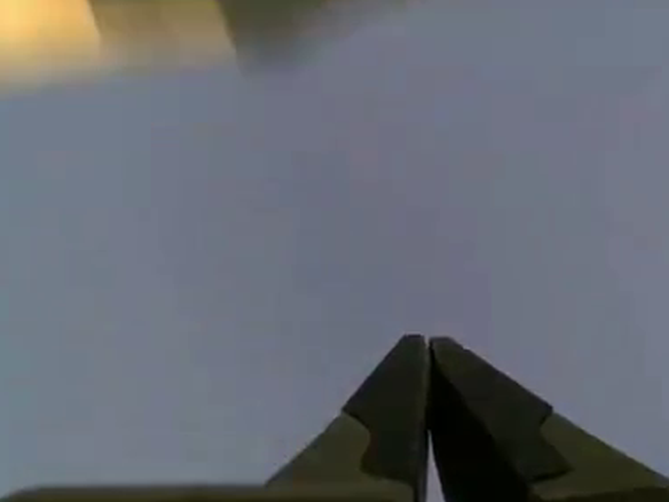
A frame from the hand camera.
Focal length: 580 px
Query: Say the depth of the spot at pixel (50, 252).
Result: 15.1cm
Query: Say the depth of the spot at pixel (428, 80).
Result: 13.9cm
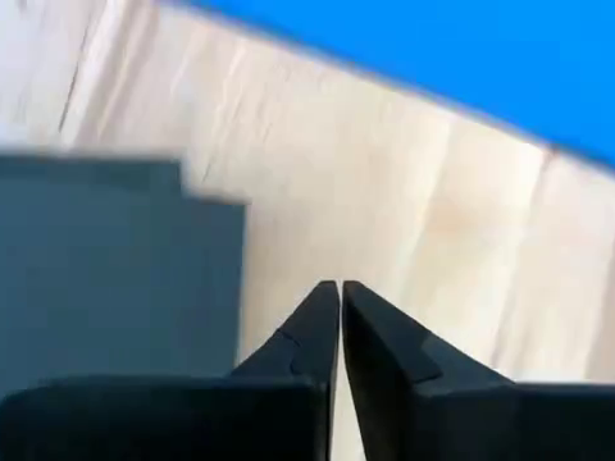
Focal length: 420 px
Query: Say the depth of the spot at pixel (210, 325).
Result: 15.1cm
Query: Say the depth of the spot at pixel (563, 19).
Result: 19.2cm
